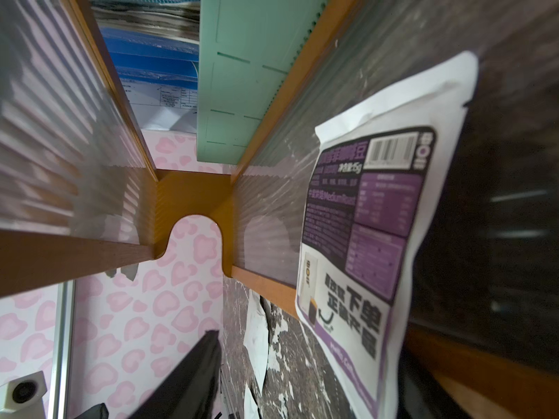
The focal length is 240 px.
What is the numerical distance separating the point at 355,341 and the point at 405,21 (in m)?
0.133

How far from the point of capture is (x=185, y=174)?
1.498 ft

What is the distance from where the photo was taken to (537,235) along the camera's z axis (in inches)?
2.58

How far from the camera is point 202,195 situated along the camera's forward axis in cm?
46.3

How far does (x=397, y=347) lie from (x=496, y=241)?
0.159 feet

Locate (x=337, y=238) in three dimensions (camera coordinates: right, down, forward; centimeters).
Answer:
(2.7, 1.2, 10.6)

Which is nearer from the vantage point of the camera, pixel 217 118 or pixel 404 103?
pixel 404 103

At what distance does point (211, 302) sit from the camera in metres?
0.793

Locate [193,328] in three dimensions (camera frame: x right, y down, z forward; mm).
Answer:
(-270, 351, 767)

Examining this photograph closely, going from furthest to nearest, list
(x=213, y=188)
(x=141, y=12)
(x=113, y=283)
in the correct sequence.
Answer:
(x=113, y=283)
(x=213, y=188)
(x=141, y=12)

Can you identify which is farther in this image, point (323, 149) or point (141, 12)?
point (141, 12)

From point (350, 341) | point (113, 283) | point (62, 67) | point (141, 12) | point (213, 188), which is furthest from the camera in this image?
point (113, 283)

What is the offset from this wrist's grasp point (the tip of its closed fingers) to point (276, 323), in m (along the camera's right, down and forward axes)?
(-0.011, 0.080, 0.196)

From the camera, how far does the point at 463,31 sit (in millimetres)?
81

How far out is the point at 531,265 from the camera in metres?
0.067

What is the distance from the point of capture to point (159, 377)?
72.4 cm

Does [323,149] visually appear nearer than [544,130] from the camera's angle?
No

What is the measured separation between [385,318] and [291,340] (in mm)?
195

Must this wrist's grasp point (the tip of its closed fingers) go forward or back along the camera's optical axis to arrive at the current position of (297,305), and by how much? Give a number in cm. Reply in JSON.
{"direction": "forward", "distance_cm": 5.3}

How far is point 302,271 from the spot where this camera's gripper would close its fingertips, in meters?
0.050

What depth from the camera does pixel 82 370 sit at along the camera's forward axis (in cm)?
66.8

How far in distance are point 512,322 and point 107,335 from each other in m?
0.886

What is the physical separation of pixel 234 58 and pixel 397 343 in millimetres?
212

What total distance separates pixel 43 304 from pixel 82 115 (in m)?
0.767

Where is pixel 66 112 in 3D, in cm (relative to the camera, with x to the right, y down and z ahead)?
(-11.0, -4.7, 13.1)

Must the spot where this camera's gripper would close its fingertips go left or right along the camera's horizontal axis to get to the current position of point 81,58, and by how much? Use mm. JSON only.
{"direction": "left", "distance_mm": 118}

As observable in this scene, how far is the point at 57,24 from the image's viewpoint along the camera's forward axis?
0.116 m
